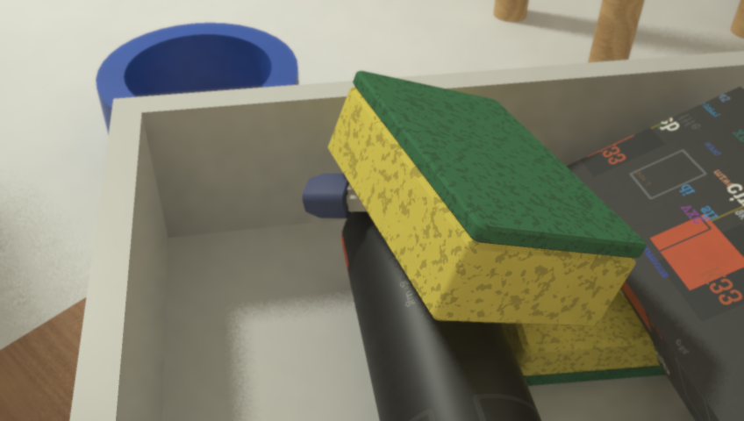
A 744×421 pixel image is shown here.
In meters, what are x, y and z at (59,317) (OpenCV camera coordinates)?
(-0.136, 0.047, 0.335)

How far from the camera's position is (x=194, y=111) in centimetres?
32.7

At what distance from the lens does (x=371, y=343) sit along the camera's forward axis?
279 mm

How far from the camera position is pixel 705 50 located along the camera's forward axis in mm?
526

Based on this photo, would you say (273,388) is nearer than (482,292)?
No

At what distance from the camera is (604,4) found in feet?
1.505

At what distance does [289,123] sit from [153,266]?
0.280ft

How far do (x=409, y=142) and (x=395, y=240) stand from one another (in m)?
0.033

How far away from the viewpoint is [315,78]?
0.488 metres

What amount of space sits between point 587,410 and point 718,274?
0.072m

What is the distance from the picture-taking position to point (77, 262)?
1.183ft

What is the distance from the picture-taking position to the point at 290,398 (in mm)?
302

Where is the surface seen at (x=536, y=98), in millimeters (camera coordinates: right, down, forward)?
(76, -52, 354)

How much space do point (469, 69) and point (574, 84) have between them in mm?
154

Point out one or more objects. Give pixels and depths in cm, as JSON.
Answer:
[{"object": "sponge", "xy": [479, 207], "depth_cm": 22.9}]

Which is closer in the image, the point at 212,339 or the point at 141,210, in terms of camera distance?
the point at 141,210

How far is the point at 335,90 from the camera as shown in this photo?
33.8 cm

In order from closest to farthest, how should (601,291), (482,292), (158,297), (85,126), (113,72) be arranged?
(482,292) → (601,291) → (158,297) → (113,72) → (85,126)
